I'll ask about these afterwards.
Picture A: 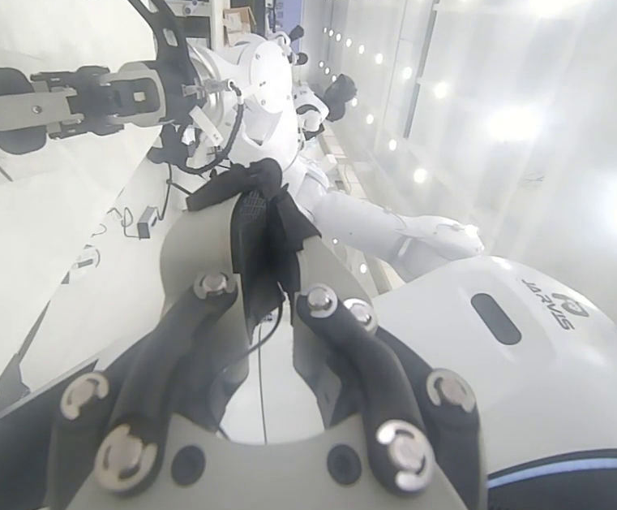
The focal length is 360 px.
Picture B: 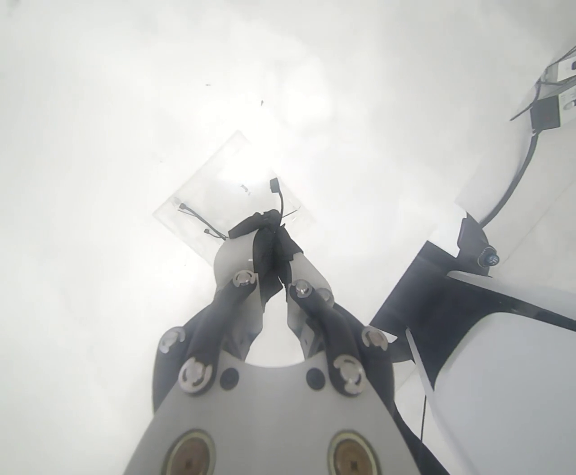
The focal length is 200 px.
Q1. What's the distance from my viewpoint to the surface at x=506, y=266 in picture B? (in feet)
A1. ~3.3 feet

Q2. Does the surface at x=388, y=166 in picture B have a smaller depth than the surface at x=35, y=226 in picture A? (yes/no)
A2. yes

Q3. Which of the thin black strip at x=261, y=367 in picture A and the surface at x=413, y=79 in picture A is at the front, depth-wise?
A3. the thin black strip at x=261, y=367 in picture A

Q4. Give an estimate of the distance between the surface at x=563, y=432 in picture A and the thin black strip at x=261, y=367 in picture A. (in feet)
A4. ~0.9 feet

